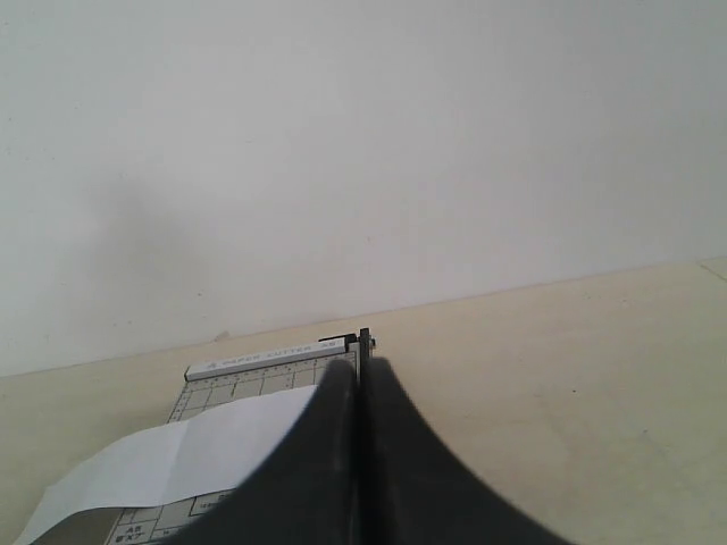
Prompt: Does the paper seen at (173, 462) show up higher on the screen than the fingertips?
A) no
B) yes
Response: A)

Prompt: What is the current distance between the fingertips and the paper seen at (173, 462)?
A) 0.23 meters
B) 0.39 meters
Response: B)

